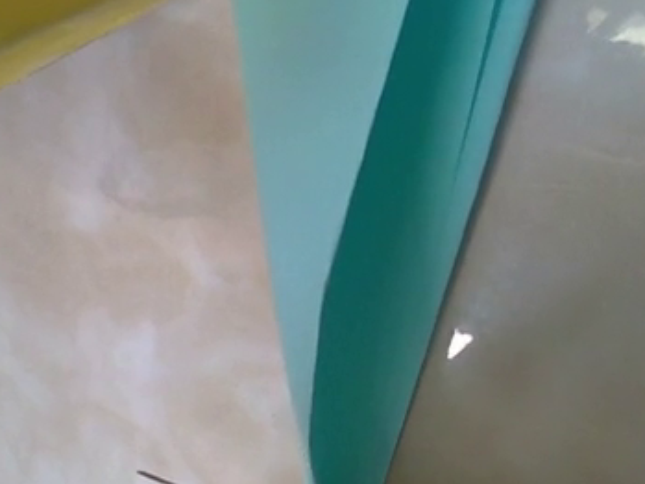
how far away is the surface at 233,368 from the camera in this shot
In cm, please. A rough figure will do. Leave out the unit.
10
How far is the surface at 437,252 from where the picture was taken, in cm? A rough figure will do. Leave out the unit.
8
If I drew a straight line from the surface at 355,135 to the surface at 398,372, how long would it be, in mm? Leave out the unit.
27
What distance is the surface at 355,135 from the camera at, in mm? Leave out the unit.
79
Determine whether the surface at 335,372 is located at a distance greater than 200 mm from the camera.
no
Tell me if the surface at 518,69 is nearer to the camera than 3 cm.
no
